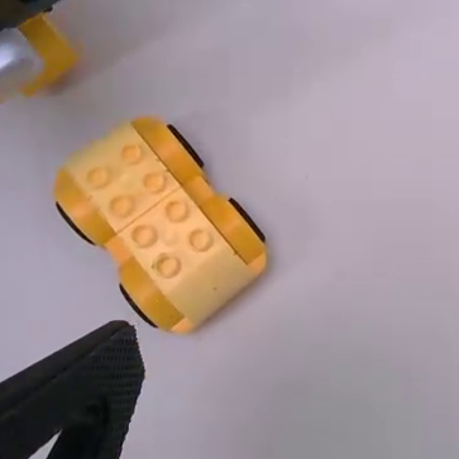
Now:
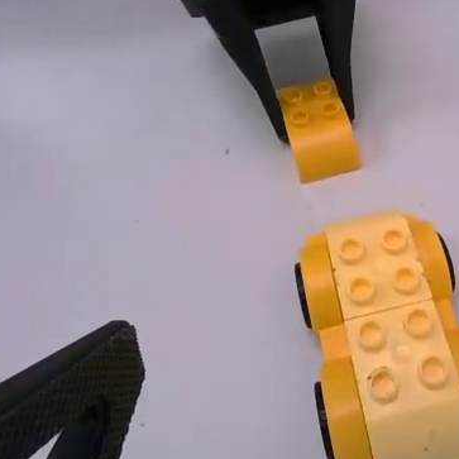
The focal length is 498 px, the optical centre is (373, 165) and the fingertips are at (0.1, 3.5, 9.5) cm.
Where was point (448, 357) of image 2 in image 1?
[207, 223]
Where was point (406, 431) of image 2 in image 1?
[196, 285]
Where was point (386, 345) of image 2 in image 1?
[157, 237]
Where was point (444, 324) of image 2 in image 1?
[197, 200]
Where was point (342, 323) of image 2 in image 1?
[116, 235]
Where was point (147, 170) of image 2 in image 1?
out of view
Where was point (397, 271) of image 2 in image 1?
[143, 177]
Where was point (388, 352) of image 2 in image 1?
[161, 241]
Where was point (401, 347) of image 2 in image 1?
[169, 233]
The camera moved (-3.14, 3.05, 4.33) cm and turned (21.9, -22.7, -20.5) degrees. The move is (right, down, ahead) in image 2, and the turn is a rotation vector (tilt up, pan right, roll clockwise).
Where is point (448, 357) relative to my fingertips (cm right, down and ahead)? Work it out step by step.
In image 1: (207, 223)
Lens distortion: small
Corrected for the turn = (207, 223) rotated by (-21.9, 22.7, 20.5) degrees = (356, 391)
Parallax in x = 356 - 448 = -92 px
Pixels from centre = 356 - 373 = -17 px
Depth = (focal length × move right - pixels from centre × move ahead) / parallax = (498 × (-3.14) - (-17) × 4.33) / (-92) = (-1563.72 - (-73.61)) / (-92) = -1490.11 / (-92) = 16.2 cm
Right of the camera = (x - centre x) × depth / focal length = (448 - 373) × 16.2 / 498 = 2.4 cm
Down from the camera = (y - centre y) × depth / focal length = (357 - 165) × 16.2 / 498 = 6.2 cm
From the fingertips = (right, down, depth) - fingertips = (2.4, 6.2, 16.2) - (0.1, 3.5, 9.5) = (2.3, 2.7, 6.7) cm
Between the fingers? no
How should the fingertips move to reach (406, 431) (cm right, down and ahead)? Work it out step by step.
In image 1: (196, 285)
Lens distortion: small
Corrected for the turn = (196, 285) rotated by (-21.9, 22.7, 20.5) degrees = (319, 452)
Parallax in x = 319 - 406 = -87 px
Pixels from centre = 319 - 373 = -54 px
Depth = (focal length × move right - pixels from centre × move ahead) / parallax = (498 × (-3.14) - (-54) × 4.33) / (-87) = (-1563.72 - (-233.82)) / (-87) = -1329.9 / (-87) = 15.3 cm
Right of the camera = (x - centre x) × depth / focal length = (406 - 373) × 15.3 / 498 = 1.0 cm
Down from the camera = (y - centre y) × depth / focal length = (431 - 165) × 15.3 / 498 = 8.2 cm
From the fingertips = (right, down, depth) - fingertips = (1.0, 8.2, 15.3) - (0.1, 3.5, 9.5) = (0.9, 4.7, 5.8) cm
Between the fingers? no
